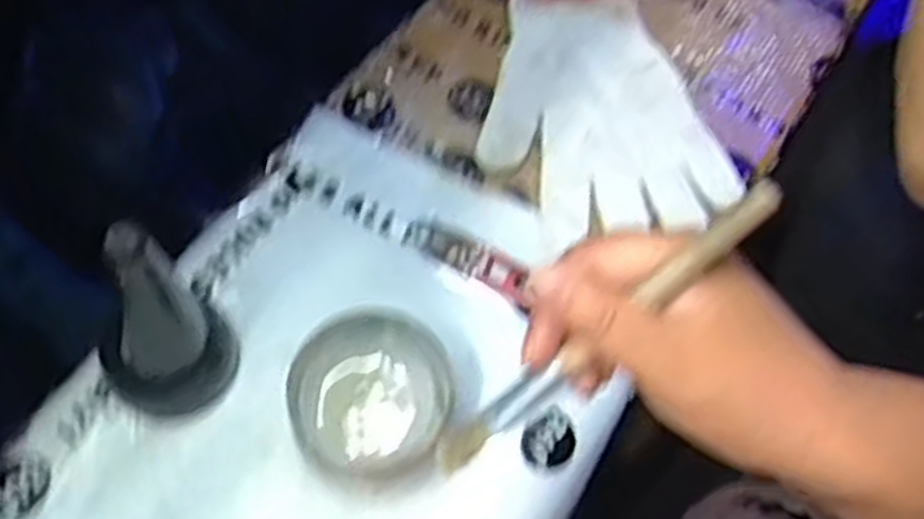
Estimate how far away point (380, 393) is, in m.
0.46
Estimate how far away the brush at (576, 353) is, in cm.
34.2
